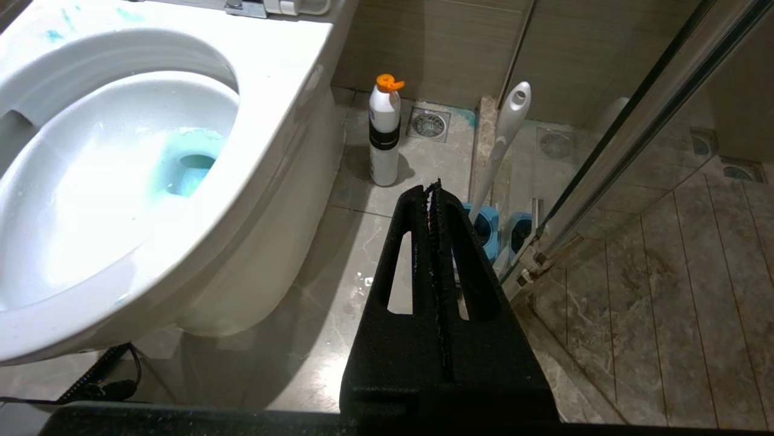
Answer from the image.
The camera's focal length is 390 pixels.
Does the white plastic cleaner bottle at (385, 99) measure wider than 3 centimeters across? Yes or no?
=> Yes.
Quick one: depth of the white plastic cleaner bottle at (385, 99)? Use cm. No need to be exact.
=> 68 centimeters.
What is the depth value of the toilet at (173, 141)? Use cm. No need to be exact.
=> 60 centimeters, roughly.
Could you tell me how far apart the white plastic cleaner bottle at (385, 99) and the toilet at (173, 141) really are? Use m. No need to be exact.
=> I get 0.35 meters.
